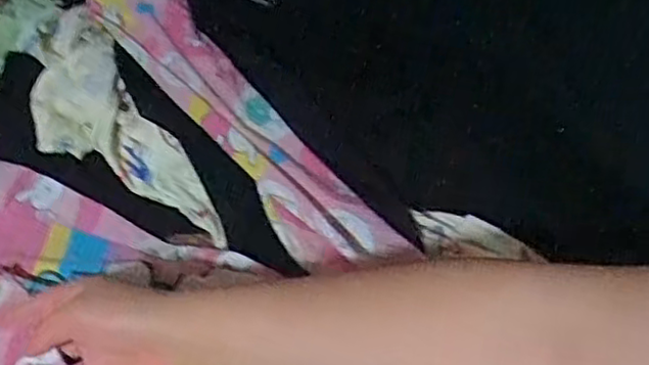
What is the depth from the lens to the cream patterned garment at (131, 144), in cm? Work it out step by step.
Edges: (69, 9), (225, 249)
True size across the line of sight ≈ 24.5 cm
Size in pixels = √((225 − 69)² + (249 − 9)²) = 286 px
Focal length ≈ 690 px
Depth = focal length × true size ÷ size in pixels = 690 × 24.5 ÷ 286 = 59.1 cm
